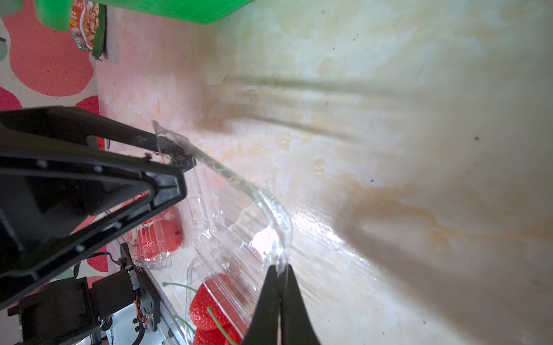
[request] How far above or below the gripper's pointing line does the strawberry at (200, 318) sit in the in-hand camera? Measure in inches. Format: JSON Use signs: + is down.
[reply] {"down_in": 3}
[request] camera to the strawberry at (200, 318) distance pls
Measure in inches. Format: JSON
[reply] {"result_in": 6}
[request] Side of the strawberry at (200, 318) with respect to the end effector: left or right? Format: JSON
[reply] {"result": "left"}
